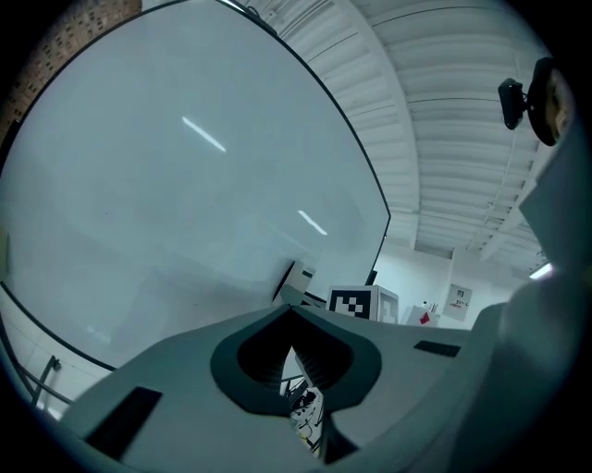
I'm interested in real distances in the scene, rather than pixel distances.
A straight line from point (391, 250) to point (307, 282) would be 345.3 cm long.
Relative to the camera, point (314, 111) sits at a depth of 30.0 cm.
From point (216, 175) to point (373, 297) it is 28.1 cm.
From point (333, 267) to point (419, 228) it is 300.7 cm.
